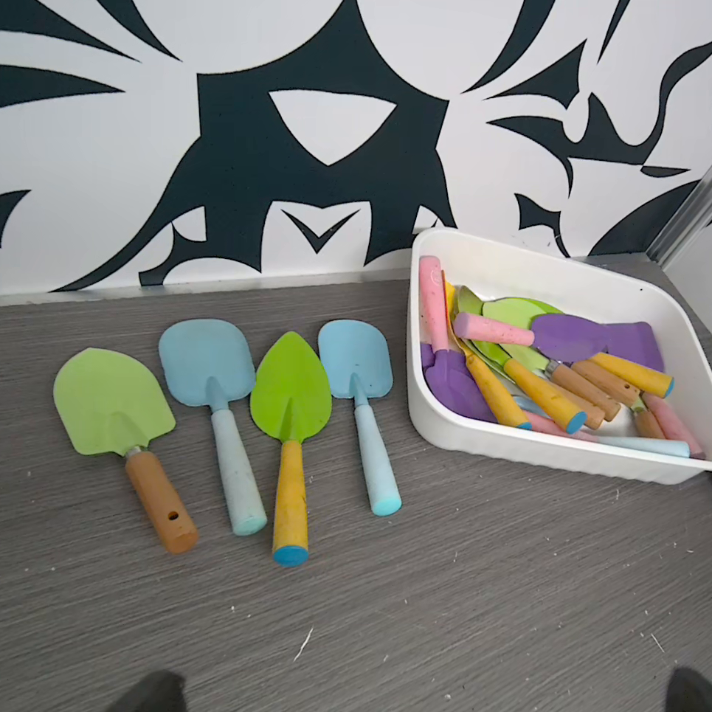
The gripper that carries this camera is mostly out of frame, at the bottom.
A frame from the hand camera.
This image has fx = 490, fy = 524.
[request] Compute the distance between the fingertips and the pale blue shovel at <204, 353>.
a) 16.3 inches
b) 34.6 inches
c) 73.7 inches
d) 7.7 inches
[reply] a)
